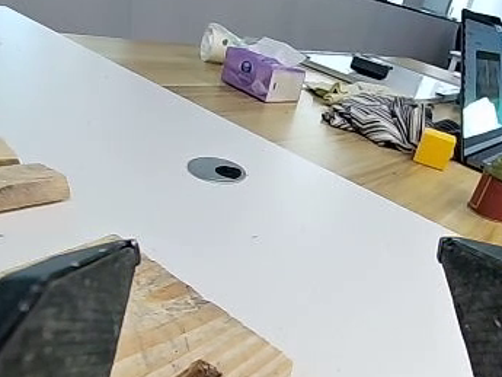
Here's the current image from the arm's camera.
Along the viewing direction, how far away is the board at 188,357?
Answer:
~8.1 inches
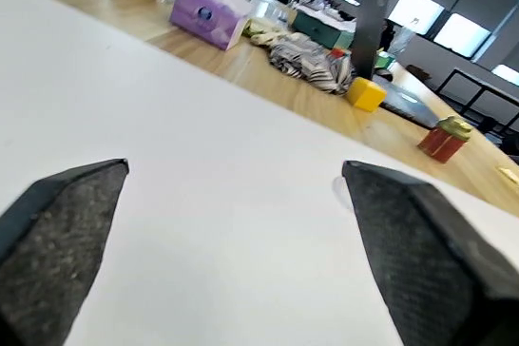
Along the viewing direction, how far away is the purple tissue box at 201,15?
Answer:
~21.2 inches
